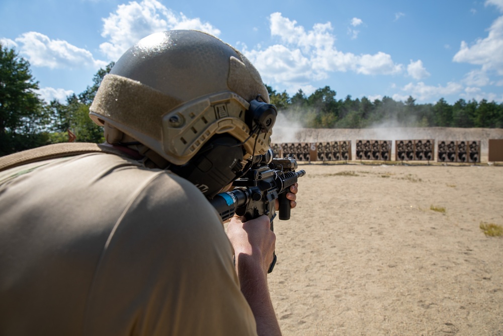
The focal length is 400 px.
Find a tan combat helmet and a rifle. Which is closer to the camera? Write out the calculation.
Tan combat helmet: pixel (187, 107), depth: about 51.6 cm
Rifle: pixel (260, 191), depth: about 86.3 cm
Comparison: 51.6 < 86.3
Closer: tan combat helmet
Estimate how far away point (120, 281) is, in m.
0.344
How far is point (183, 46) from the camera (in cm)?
53.7
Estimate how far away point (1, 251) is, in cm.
35.4
